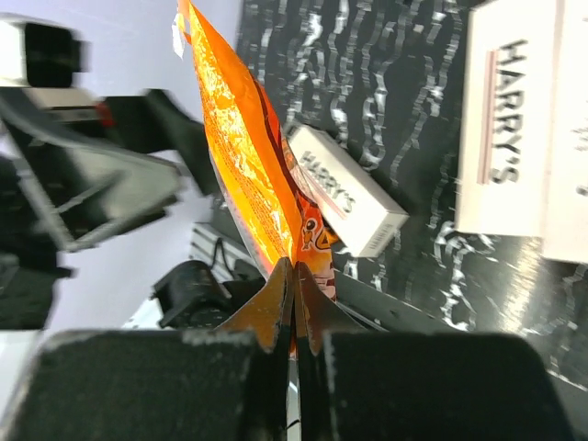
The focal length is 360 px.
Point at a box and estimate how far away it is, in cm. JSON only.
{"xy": [511, 39], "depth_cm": 24.1}
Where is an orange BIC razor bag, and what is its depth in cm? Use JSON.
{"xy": [278, 220], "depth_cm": 13.9}
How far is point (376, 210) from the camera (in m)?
0.33
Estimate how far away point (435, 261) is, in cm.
31.5
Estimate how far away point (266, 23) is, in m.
0.57
